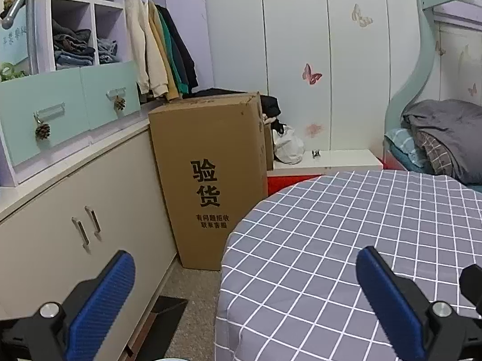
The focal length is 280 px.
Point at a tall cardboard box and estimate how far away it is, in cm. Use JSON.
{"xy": [208, 142], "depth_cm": 110.1}
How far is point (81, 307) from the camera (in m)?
0.068
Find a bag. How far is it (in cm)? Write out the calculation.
Position in the image: (287, 146)
Edge pixels: (286, 126), (290, 164)
Size in the image = sqrt((290 - 286)^2 + (164 - 126)^2) = 38 px
True size ≈ 23.1 cm
Distance = focal length * true size / size in the image = 280 * 23.1 / 38 = 170.2 cm
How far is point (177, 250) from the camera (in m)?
1.378
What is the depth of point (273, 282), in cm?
33.2
